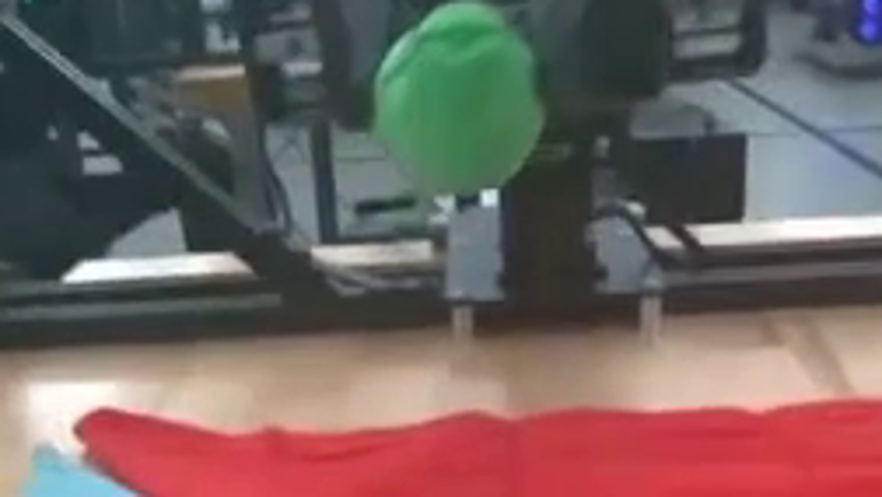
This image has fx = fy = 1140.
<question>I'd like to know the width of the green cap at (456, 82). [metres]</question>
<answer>roughly 0.049 metres</answer>
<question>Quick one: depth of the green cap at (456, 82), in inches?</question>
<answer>roughly 12.3 inches</answer>
